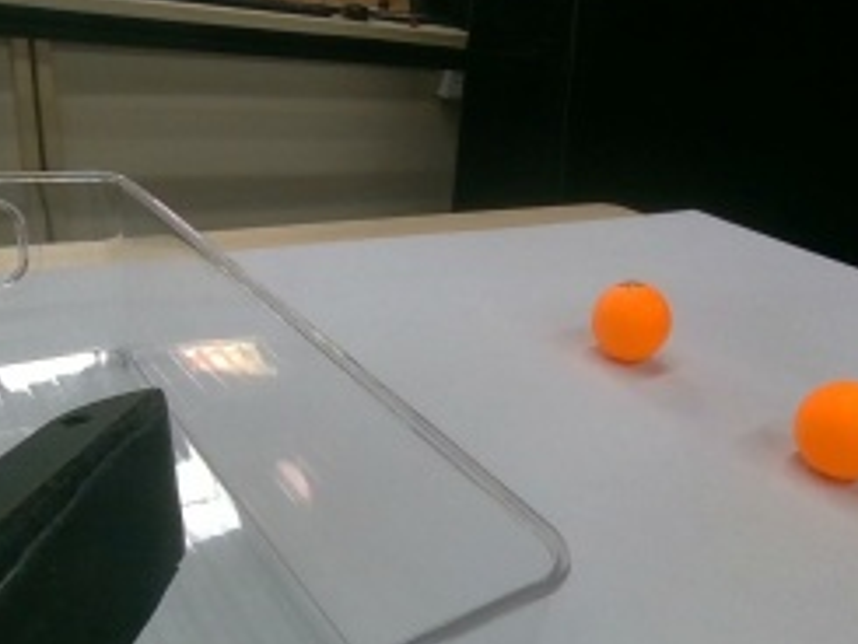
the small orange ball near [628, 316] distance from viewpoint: 14.7 inches
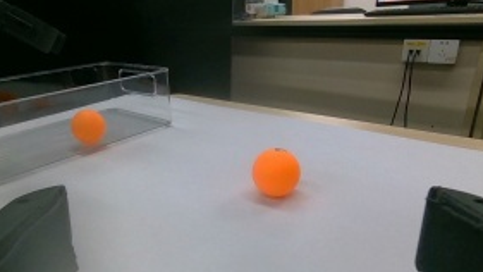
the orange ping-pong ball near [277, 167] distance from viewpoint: 11.6 inches
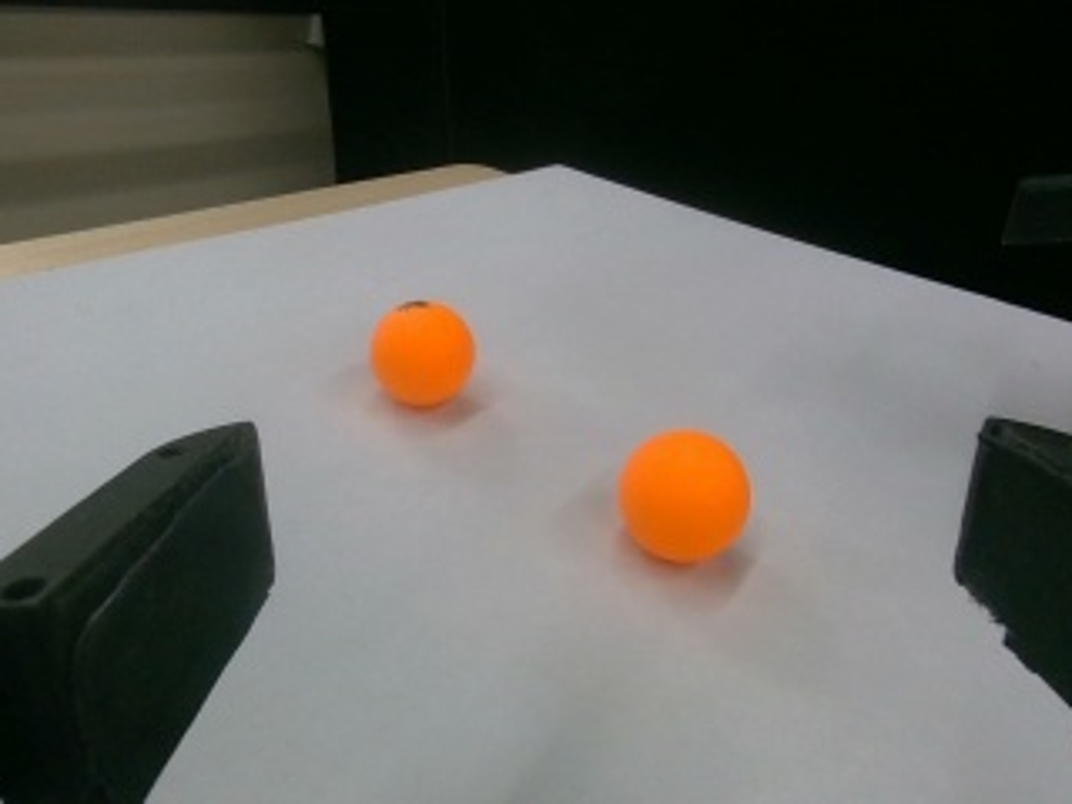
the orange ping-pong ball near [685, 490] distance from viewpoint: 8.2 inches
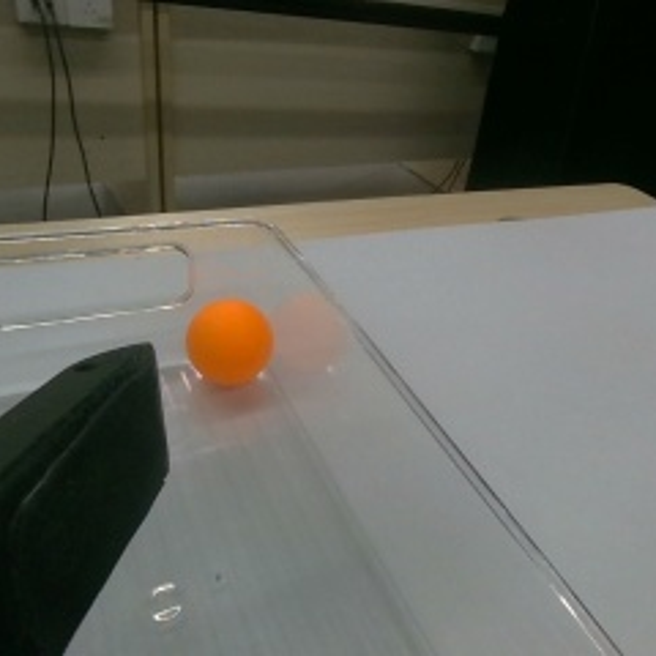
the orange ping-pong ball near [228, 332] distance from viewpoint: 10.6 inches
